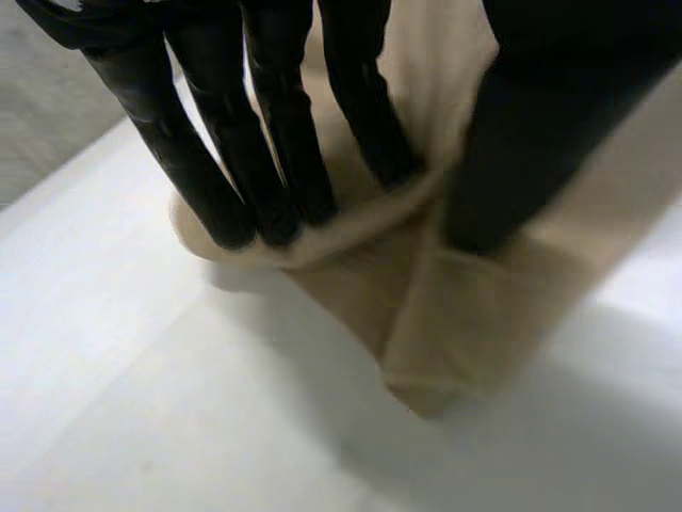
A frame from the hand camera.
The depth at the spot at pixel (59,86) is 57.1 centimetres.
Measured in 3D, the distance from the spot at pixel (59,86) to the spot at pixel (30,189) is 14.7 centimetres.
The estimated distance from the spot at pixel (62,160) to the spot at pixel (21,143) is 4.9 centimetres.
The depth of the spot at pixel (59,161) is 59.0 centimetres.
The range from the camera to the spot at pixel (70,77) is 57.7 centimetres.
The real-world distance between the spot at pixel (70,77) and the spot at pixel (59,161) is approximately 11.8 centimetres.
